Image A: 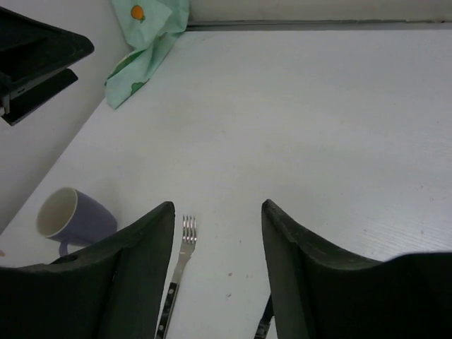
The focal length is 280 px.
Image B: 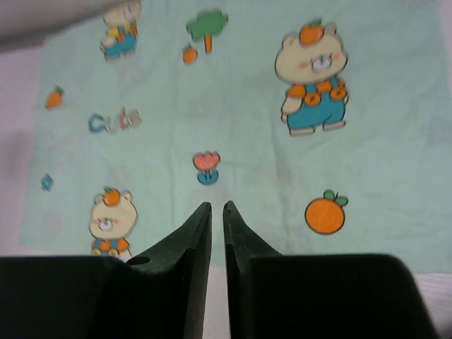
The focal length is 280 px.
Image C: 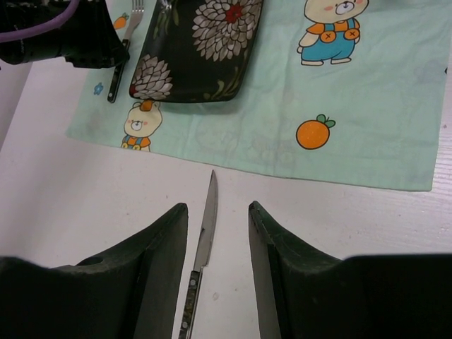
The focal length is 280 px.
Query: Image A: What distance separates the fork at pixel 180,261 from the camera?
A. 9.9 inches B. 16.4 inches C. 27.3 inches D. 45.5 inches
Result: B.
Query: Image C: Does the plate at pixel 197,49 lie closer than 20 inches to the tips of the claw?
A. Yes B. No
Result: A.
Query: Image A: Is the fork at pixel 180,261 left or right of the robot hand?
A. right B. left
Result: B.
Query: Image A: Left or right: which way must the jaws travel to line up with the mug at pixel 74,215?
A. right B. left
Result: B.
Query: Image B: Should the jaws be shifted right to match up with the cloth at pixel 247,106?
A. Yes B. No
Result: A.
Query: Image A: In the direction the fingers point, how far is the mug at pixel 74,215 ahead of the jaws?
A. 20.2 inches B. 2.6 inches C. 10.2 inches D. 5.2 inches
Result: D.
